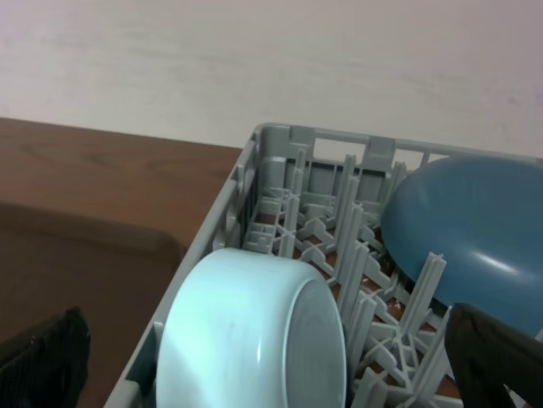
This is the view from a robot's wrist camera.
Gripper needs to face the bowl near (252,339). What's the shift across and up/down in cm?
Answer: The gripper is lined up with the bowl once it moves 0.3 centimeters left and 3.8 centimeters down.
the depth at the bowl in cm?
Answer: In camera coordinates, the bowl has a depth of 14.5 centimeters.
